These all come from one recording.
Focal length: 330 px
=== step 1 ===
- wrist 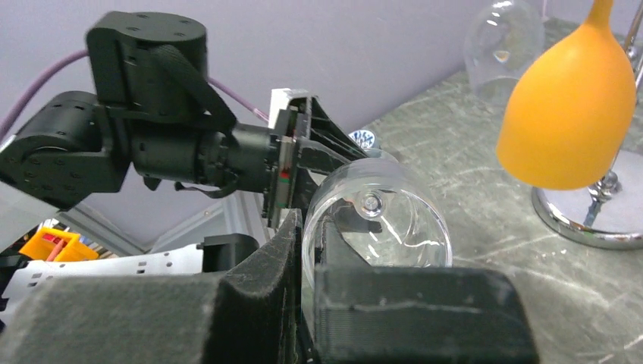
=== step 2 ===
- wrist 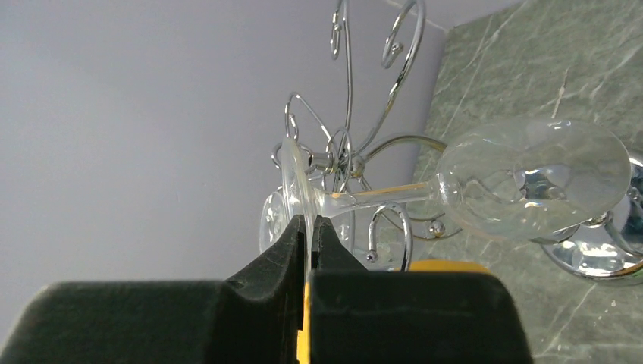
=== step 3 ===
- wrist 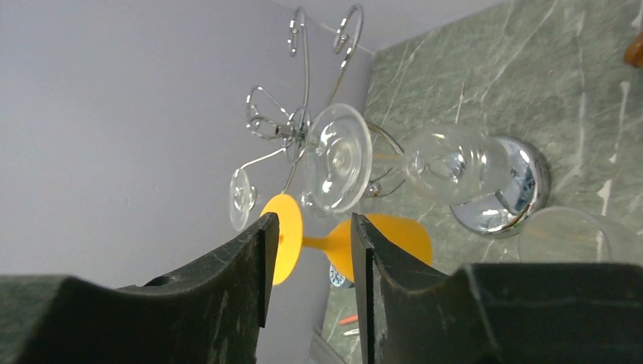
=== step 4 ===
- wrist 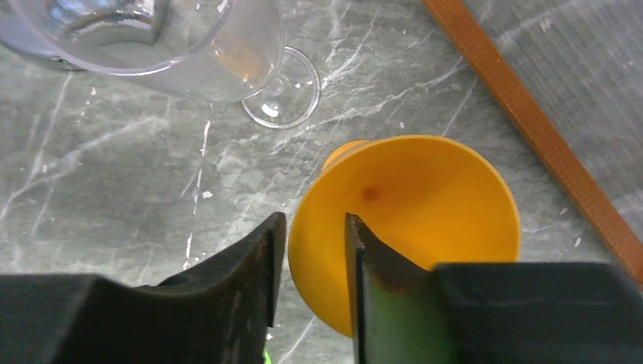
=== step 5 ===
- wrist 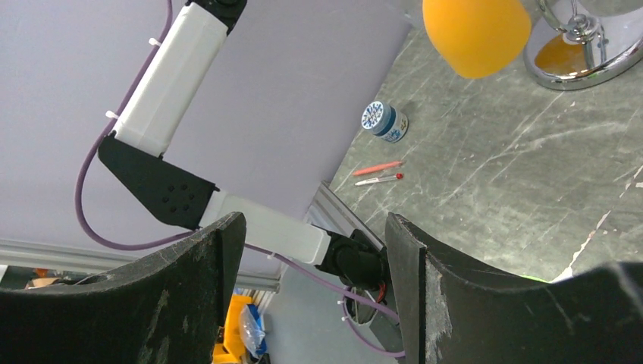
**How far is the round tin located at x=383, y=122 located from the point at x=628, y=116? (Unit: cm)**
34.5 cm

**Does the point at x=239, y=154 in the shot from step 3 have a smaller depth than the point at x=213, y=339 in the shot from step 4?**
no

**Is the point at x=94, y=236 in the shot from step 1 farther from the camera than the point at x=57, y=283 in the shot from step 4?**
yes

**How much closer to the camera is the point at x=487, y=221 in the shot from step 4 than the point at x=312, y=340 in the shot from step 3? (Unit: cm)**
68.2 cm

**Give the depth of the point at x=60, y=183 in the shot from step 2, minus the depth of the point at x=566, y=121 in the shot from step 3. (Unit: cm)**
12.3 cm

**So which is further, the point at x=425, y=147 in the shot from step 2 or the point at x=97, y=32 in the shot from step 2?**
the point at x=425, y=147 in the shot from step 2

